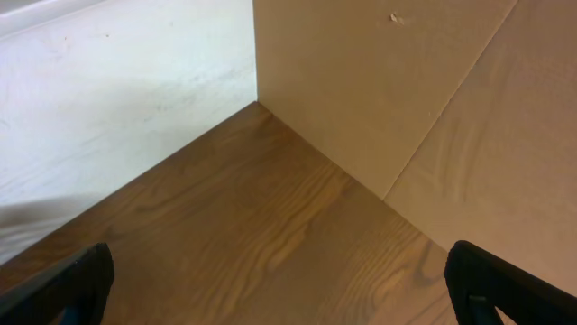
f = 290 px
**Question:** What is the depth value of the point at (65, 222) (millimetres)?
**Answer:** 585 millimetres.

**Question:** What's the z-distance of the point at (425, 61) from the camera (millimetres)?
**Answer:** 383 millimetres.

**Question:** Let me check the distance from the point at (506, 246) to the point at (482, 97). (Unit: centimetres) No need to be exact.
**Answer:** 26 centimetres.

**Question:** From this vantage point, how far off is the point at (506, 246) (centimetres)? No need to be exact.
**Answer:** 46 centimetres.

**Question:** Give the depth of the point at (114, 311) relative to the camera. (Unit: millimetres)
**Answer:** 502 millimetres.

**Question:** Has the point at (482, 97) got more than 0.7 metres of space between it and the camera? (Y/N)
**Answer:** N.

